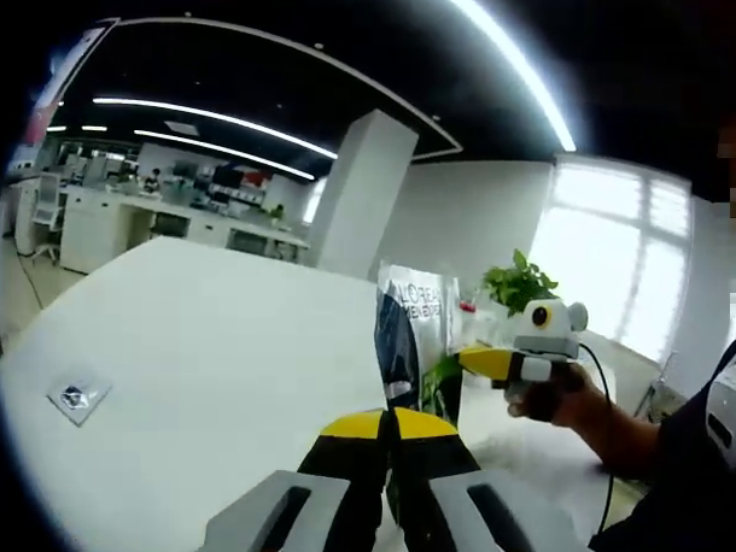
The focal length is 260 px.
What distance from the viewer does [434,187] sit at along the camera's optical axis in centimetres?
367.2

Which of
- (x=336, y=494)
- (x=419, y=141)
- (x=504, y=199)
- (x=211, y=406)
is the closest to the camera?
(x=336, y=494)

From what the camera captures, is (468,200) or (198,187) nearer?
(468,200)

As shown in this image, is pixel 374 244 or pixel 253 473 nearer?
pixel 253 473

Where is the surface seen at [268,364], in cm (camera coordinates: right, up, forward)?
(-12.5, -10.8, 28.8)

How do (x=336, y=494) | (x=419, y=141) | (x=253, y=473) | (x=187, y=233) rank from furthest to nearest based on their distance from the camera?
(x=419, y=141) > (x=187, y=233) > (x=253, y=473) > (x=336, y=494)

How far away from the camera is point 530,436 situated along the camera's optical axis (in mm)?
263

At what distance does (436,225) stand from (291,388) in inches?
137.60

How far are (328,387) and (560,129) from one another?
2657 mm

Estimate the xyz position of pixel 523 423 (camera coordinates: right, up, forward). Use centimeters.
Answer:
(24.2, -23.1, 30.0)

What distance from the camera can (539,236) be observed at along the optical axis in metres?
2.261

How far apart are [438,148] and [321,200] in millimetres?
1902

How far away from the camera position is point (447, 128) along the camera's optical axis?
111.50 inches

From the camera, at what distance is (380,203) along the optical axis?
10.067ft

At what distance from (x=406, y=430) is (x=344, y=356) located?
318 mm

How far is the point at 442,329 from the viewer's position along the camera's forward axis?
17.4 centimetres

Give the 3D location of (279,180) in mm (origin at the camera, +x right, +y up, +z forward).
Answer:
(-1951, 2103, 5109)

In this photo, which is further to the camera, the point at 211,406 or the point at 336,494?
the point at 211,406

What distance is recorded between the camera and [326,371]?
323 mm

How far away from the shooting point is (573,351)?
0.207 metres

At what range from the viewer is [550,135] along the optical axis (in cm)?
204.5

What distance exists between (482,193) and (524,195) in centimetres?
61.0

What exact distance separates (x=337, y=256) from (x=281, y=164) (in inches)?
128.36
